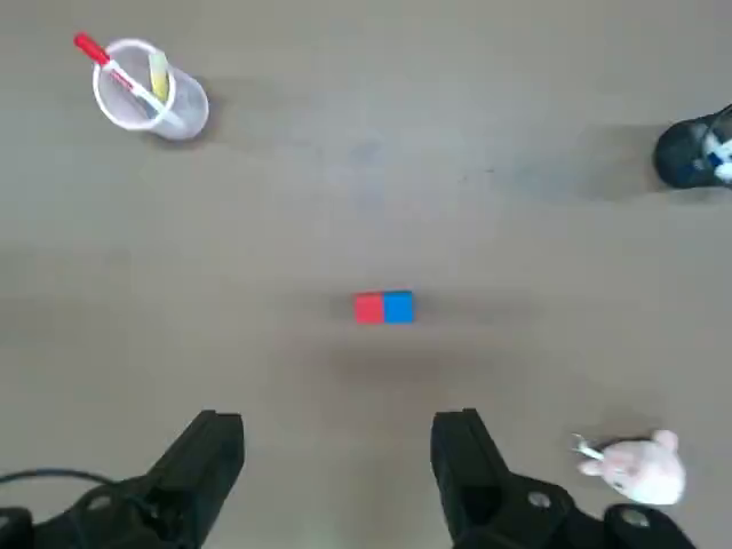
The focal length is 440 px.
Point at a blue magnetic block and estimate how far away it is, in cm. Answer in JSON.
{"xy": [397, 302], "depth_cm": 54.2}
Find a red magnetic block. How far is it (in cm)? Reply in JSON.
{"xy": [370, 303], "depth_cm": 54.8}
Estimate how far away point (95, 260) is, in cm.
59.5
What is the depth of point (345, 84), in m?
0.544
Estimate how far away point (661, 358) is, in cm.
57.2
